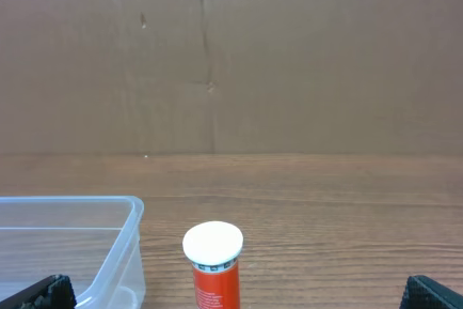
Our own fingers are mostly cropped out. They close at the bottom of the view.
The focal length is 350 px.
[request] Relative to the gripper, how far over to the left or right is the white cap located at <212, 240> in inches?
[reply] left 0.5 in
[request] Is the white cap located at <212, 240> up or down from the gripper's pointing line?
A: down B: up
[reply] A: down
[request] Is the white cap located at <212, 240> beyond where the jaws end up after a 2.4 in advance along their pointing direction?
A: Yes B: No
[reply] A: Yes
